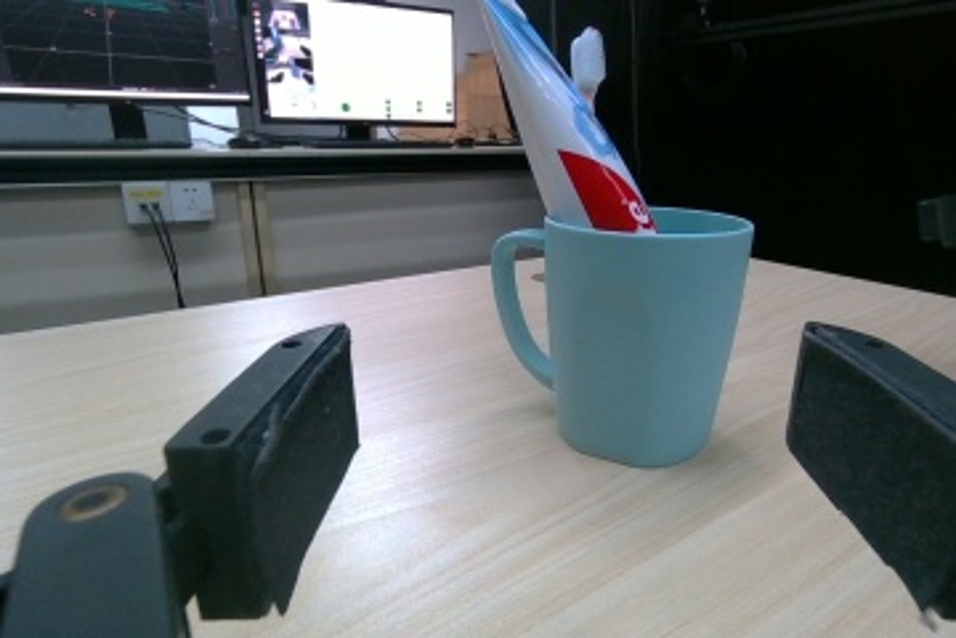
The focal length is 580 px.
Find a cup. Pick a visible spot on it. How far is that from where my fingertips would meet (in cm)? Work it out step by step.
Where the fingertips would meet: at (564, 358), depth: about 11.4 cm
Cup: at (641, 288), depth: about 22.5 cm
Ahead = object depth - fingertip depth = 22.5 - 11.4 = 11.1 cm
Right of the fingertips: about 3.9 cm
Down from the fingertips: about -2.0 cm
Straight-line distance = sqrt(ahead^2 + right^2 + down^2) = sqrt(11.1^2 + 3.9^2 + (-2.0)^2) = 11.9 cm
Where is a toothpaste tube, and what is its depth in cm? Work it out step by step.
Location: (588, 187)
Edge pixels: (523, 140), (588, 105)
Size in pixels = sqrt((588 - 523)^2 + (140 - 105)^2) = 74 px
Actual size: about 3.1 cm
Distance from the camera = focal length * actual size / size in pixels = 580 * 3.1 / 74 = 24.3 cm
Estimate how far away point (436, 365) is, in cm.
35.2
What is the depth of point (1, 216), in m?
1.088
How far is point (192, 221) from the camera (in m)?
1.299
